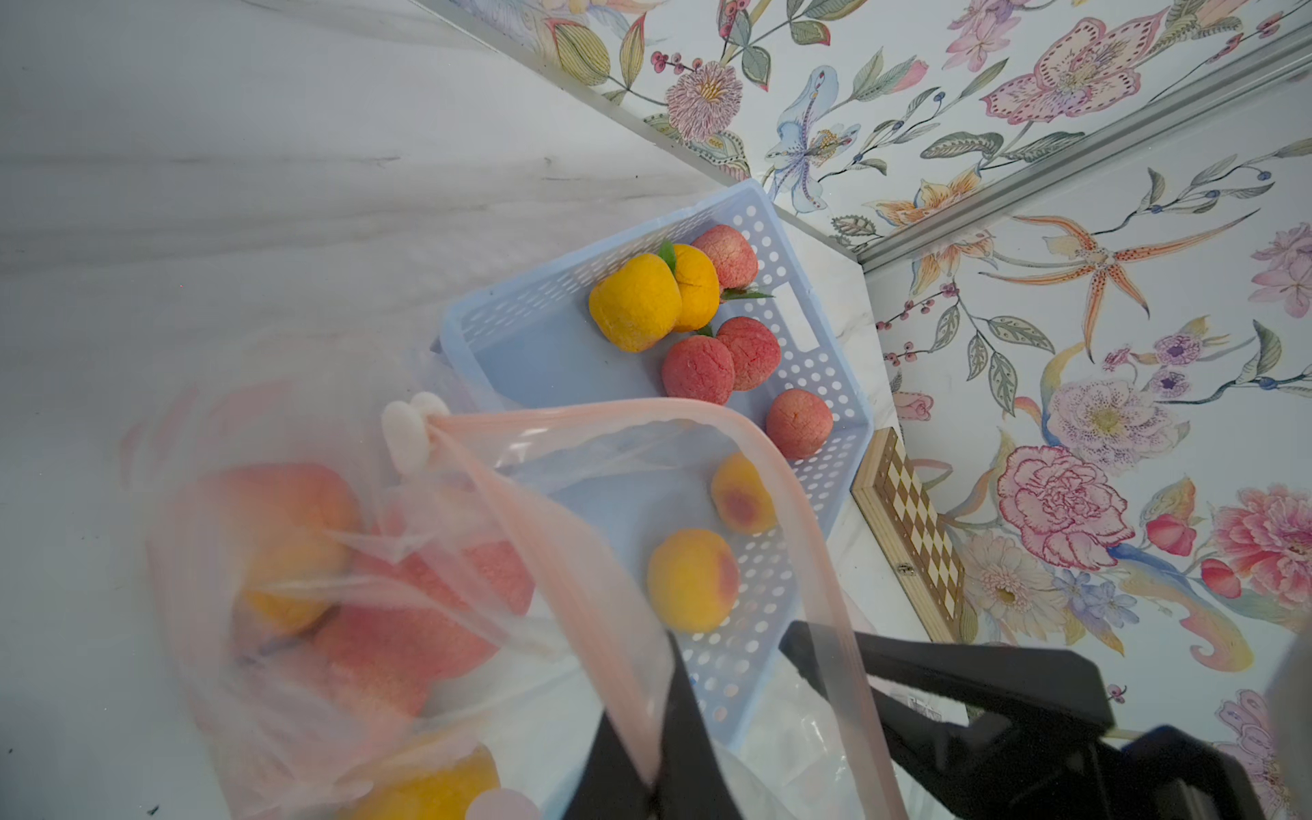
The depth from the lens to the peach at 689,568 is 29.5 centimeters.
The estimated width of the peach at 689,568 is 6.1 centimeters.
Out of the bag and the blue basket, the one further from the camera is the blue basket.
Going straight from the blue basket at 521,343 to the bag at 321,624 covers 17.4 centimeters.
